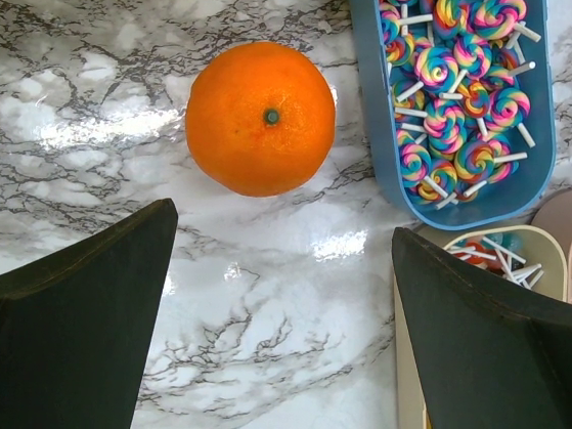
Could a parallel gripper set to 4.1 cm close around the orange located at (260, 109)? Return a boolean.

False

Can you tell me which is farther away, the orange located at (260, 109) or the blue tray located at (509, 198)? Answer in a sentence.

Given the orange located at (260, 109) and the blue tray located at (509, 198), the farther one from the lens is the blue tray.

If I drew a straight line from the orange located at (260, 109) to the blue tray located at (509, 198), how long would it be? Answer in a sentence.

The segment joining the orange located at (260, 109) and the blue tray located at (509, 198) has a length of 171 mm.

